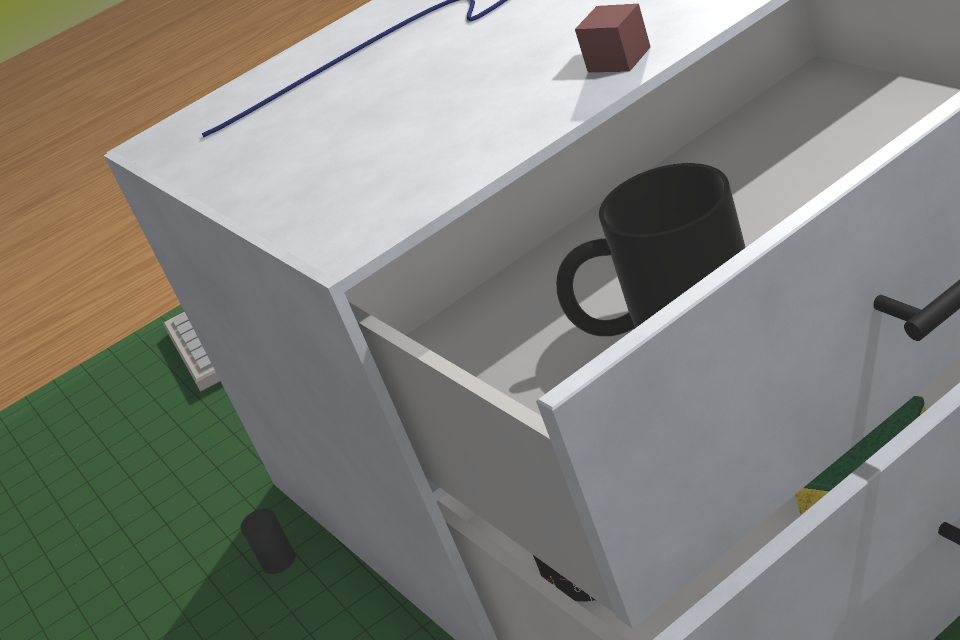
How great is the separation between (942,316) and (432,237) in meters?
0.364

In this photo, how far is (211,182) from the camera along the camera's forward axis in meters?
0.903

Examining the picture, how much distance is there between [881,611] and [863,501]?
0.078 meters

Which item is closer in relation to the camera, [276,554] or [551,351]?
[551,351]

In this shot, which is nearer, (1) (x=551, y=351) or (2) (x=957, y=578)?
(2) (x=957, y=578)

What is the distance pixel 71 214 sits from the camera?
3829mm

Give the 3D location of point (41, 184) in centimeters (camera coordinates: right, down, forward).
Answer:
(-121.7, -37.6, 406.3)

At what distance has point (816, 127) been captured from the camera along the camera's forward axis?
1.022 m

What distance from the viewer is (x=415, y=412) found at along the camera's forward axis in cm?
79.1

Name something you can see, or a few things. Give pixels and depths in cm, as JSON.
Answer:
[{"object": "mug", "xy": [661, 254], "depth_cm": 79.9}]

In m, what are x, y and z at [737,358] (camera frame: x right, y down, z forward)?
(0.120, 0.018, 0.681)

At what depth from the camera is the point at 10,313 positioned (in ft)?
11.371

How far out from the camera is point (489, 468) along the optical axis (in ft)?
2.437

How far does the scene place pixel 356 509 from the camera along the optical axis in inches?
38.37

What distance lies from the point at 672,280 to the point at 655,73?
0.398 ft

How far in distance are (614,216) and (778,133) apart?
9.41 inches

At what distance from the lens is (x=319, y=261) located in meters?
0.777

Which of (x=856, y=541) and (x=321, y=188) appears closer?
(x=856, y=541)
